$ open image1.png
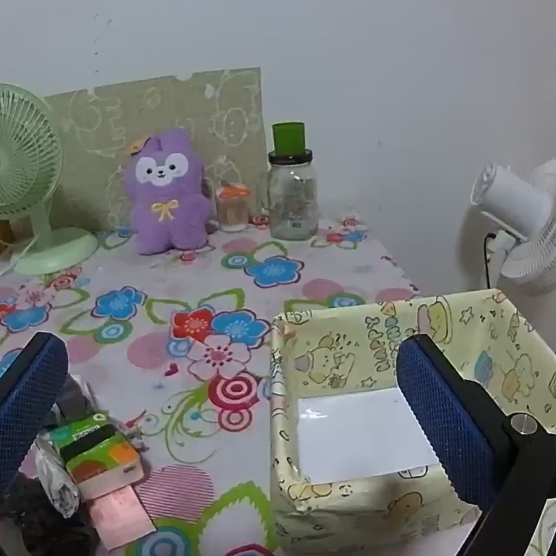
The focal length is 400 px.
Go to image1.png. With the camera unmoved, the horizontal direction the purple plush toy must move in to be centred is right.
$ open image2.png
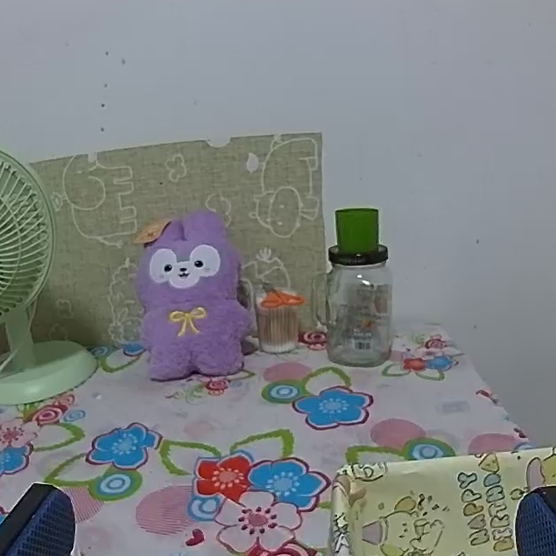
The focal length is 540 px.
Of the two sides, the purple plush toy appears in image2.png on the left.
